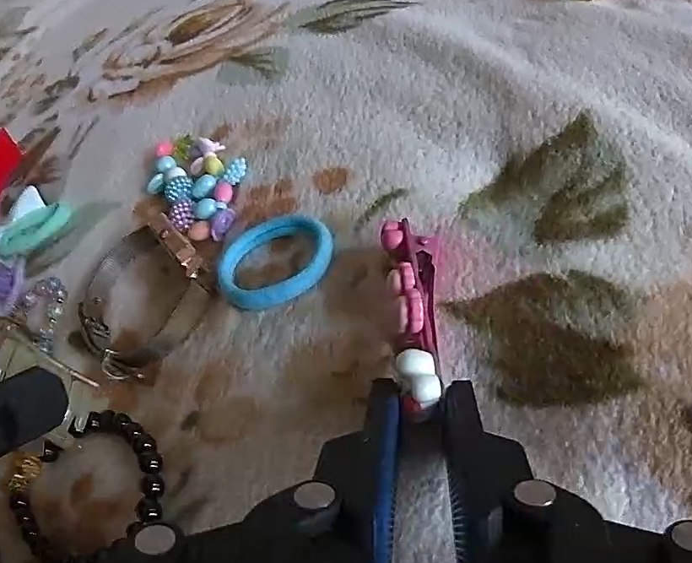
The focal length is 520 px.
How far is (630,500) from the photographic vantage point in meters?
0.10

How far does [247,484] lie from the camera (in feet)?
0.42

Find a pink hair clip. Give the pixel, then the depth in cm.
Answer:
[410, 284], 13.6 cm

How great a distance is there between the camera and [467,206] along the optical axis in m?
0.16

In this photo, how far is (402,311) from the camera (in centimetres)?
13.5

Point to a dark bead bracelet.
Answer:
(100, 491)

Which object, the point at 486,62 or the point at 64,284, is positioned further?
the point at 64,284

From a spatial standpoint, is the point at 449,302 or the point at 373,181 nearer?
the point at 449,302

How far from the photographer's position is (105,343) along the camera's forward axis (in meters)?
0.18

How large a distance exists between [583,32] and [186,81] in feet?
0.68

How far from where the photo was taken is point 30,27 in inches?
17.67

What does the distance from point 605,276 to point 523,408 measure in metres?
0.04

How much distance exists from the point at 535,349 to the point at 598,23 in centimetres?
16.3

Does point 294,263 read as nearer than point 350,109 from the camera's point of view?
Yes

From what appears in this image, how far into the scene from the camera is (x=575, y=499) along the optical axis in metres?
0.08

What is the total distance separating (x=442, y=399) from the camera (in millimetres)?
119

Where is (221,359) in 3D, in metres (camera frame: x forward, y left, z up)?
(0.157, 0.039, -0.024)

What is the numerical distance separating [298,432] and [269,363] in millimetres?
25

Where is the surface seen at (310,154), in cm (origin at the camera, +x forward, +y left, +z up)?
(19.5, 1.4, 4.8)
